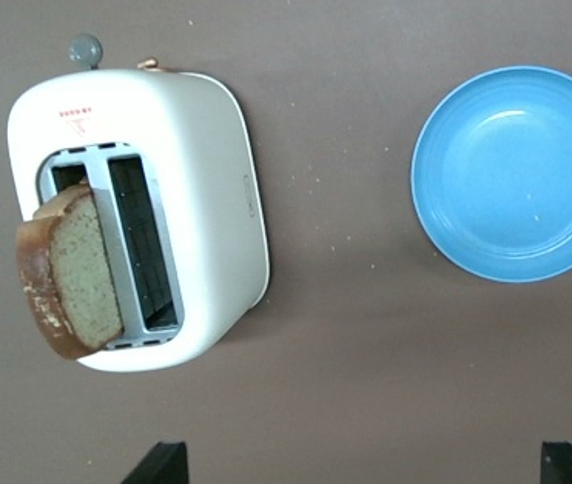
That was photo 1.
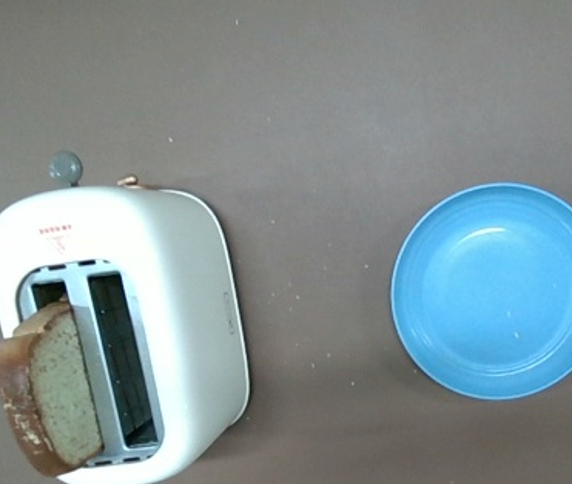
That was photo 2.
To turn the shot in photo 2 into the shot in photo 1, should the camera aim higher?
No.

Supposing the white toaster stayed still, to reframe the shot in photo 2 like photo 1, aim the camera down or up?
Down.

